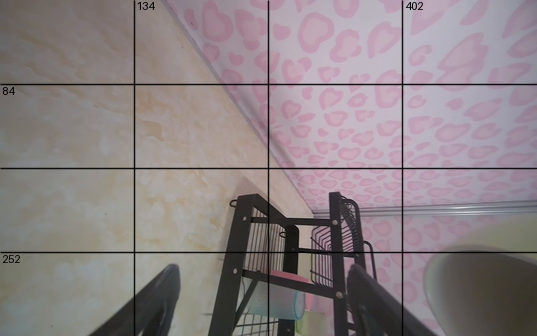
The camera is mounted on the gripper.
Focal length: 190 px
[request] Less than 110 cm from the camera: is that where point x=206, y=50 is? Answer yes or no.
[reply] yes
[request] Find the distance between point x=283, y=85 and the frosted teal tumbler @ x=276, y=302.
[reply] ~48.0 cm
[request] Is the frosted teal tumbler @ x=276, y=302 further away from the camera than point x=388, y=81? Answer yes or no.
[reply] no
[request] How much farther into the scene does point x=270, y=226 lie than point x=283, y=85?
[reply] ~9.8 cm
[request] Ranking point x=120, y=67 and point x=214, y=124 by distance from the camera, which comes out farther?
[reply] point x=214, y=124
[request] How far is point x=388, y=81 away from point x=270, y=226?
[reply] ~48.6 cm
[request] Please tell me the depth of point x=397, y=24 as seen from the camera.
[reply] ~36.7 cm
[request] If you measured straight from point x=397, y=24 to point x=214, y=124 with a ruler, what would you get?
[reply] ~42.0 cm
